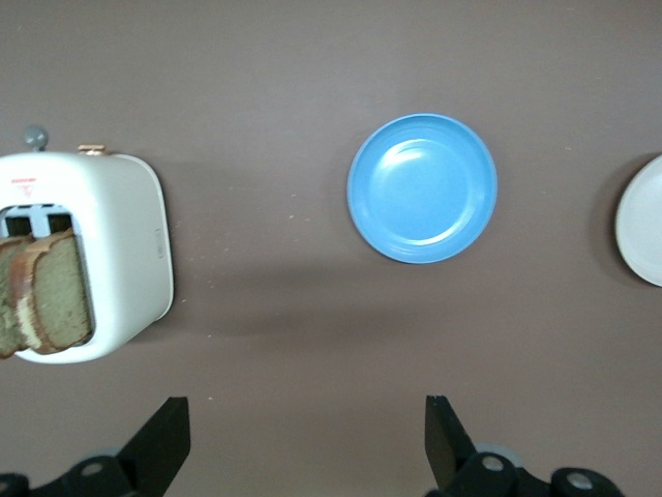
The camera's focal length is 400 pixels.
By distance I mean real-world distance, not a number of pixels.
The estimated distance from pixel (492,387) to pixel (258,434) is 368 millimetres.
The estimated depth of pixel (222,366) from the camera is 597 millimetres.
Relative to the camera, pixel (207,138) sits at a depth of 539 millimetres.
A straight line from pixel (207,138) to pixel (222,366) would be 328 millimetres long.
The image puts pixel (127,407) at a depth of 606 millimetres.
